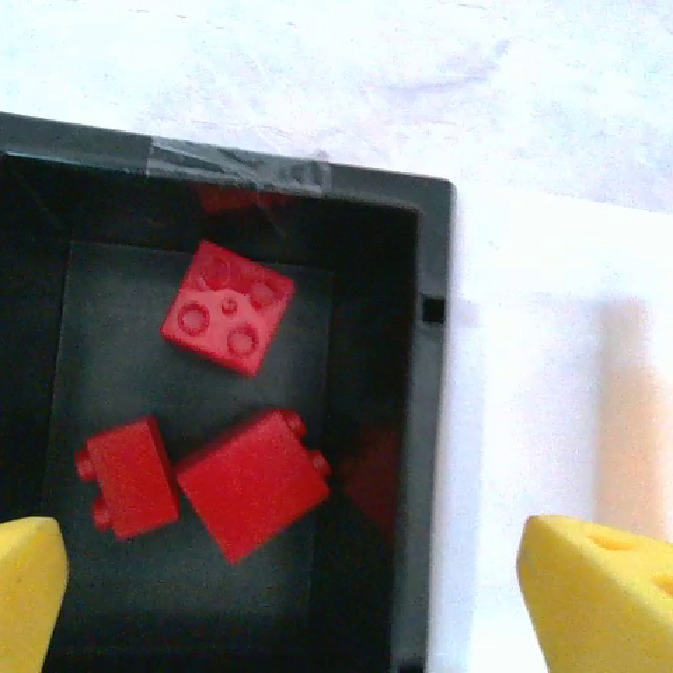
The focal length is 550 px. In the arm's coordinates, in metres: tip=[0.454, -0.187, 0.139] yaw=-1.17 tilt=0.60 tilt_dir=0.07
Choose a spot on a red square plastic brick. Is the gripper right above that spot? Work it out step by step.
Red square plastic brick: pixel (128, 461)
Where the gripper would land: (233, 481)
Gap right in the image: about -0.032 m
Gap up in the image: about 0.007 m
Image right, in the arm's axes = (cos(yaw), sin(yaw)) = (cos(-1.17), sin(-1.17)) = (0.390, -0.921)
Image up, in the arm's axes = (-sin(yaw), cos(yaw)) = (0.921, 0.390)
Move = gap right * image right + gap up * image up = -0.032 * (0.390, -0.921) + 0.007 * (0.921, 0.390) = (-0.006, 0.032) m
Target = tip + move = (0.454, -0.187) + (-0.006, 0.032) = (0.448, -0.155) m
Distance to move = sqrt((-0.006)^2 + 0.032^2) = 0.033 m
Lined up (within 0.02 m)? 0.033 >= 0.02, so no
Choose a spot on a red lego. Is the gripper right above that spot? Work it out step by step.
Red lego: pixel (253, 483)
Where the gripper would land: (233, 481)
Gap right in the image: about 0.006 m
Gap up in the image: about 0.000 m
Image right, in the arm's axes = (cos(yaw), sin(yaw)) = (cos(-1.17), sin(-1.17)) = (0.390, -0.921)
Image up, in the arm's axes = (-sin(yaw), cos(yaw)) = (0.921, 0.390)
Move = gap right * image right + gap up * image up = 0.006 * (0.390, -0.921) + 0.000 * (0.921, 0.390) = (0.002, -0.006) m
Target = tip + move = (0.454, -0.187) + (0.002, -0.006) = (0.456, -0.193) m
Distance to move = sqrt(0.002^2 + (-0.006)^2) = 0.006 m
Lined up (within 0.02 m)? 0.006 < 0.02, so yes
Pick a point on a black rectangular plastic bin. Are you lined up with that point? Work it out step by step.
Black rectangular plastic bin: pixel (75, 225)
Where the gripper would land: (233, 481)
Gap right in the image: about -0.051 m
Gap up in the image: about 0.080 m
Image right, in the arm's axes = (cos(yaw), sin(yaw)) = (cos(-1.17), sin(-1.17)) = (0.390, -0.921)
Image up, in the arm's axes = (-sin(yaw), cos(yaw)) = (0.921, 0.390)
Move = gap right * image right + gap up * image up = -0.051 * (0.390, -0.921) + 0.080 * (0.921, 0.390) = (0.054, 0.078) m
Target = tip + move = (0.454, -0.187) + (0.054, 0.078) = (0.508, -0.109) m
Distance to move = sqrt(0.054^2 + 0.078^2) = 0.095 m
Lined up (within 0.02 m)? 0.095 >= 0.02, so no
